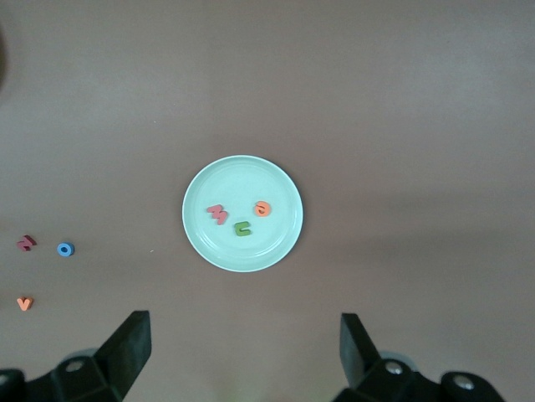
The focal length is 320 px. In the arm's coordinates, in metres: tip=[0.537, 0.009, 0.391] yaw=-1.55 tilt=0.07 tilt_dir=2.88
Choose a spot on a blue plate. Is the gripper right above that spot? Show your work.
Blue plate: pixel (242, 234)
Going straight down, the gripper lands at: (265, 194)
Offset right in the image ≈ -0.039 m
Offset up in the image ≈ -0.070 m
Image right, in the arm's axes = (cos(yaw), sin(yaw)) = (cos(-1.55), sin(-1.55)) = (0.021, -1.000)
Image up, in the arm's axes = (-sin(yaw), cos(yaw)) = (1.000, 0.021)
Move = offset right × image right + offset up × image up = -0.039 × (0.021, -1.000) + (-0.070) × (1.000, 0.021) = (-0.071, 0.038) m
Goal = tip + move = (0.537, 0.009) + (-0.071, 0.038) = (0.466, 0.047) m
Length of the move = √((-0.071)² + 0.038²) = 0.081 m
Lined up (within 0.02 m)? 0.081 ≥ 0.02, so no
